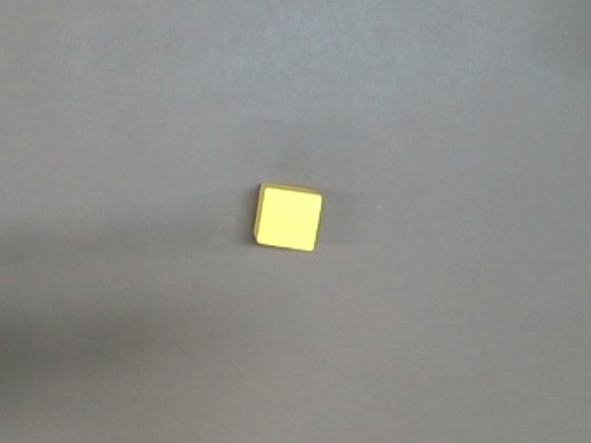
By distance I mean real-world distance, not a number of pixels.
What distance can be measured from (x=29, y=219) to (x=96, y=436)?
222 mm

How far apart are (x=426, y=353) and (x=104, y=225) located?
331 mm

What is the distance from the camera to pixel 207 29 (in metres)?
0.603

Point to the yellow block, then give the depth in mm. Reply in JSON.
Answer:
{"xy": [288, 217], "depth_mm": 593}

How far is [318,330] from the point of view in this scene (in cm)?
66.0

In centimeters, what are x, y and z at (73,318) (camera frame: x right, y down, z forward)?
(-21.1, 9.2, 62.9)

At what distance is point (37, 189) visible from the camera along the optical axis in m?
0.607

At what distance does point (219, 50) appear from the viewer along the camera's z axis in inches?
23.90

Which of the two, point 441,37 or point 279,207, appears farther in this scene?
point 441,37

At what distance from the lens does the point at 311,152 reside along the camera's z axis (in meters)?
0.632

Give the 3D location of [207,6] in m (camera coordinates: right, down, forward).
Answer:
(-0.079, -0.191, 0.600)

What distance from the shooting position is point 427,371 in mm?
679

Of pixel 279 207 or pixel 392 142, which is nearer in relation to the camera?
pixel 279 207

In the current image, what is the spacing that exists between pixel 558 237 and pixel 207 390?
36.5 cm

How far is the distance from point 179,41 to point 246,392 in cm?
33.6

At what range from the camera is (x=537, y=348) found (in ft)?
2.257

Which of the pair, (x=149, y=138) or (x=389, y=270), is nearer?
(x=149, y=138)

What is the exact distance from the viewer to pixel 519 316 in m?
0.680
